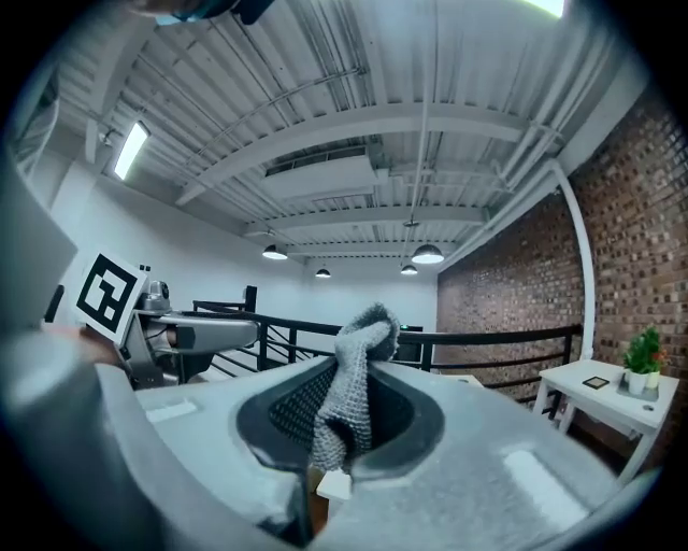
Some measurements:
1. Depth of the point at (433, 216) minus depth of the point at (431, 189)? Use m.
0.37 metres
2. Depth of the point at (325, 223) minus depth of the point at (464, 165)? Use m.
1.71 metres
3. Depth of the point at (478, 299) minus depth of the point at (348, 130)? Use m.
1.61 metres
